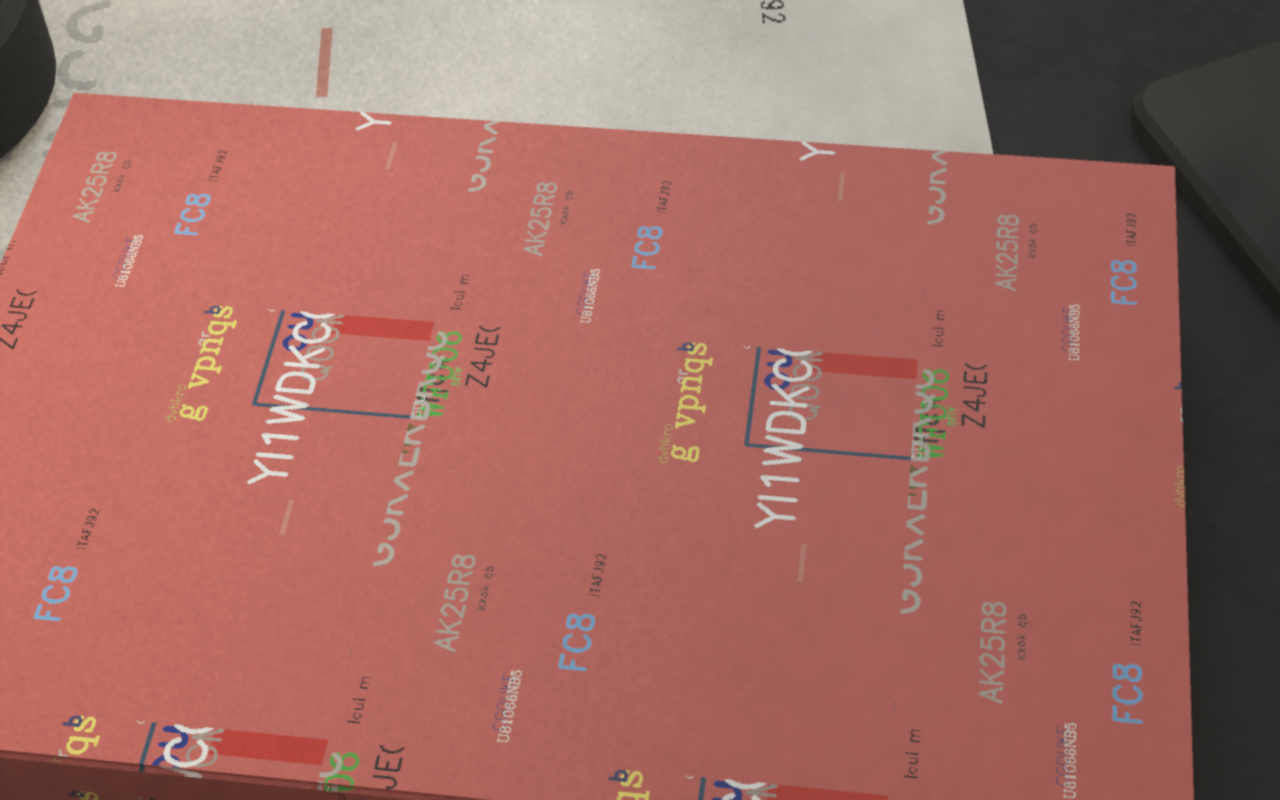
Between pixel (677, 340) and pixel (947, 111), which is at greater depth? Answer: pixel (947, 111)
Which is farther away in this picture, pixel (939, 478) or pixel (1005, 49)? Answer: pixel (1005, 49)
At what distance from the camera does pixel (149, 350) appear? Answer: 44.7 centimeters
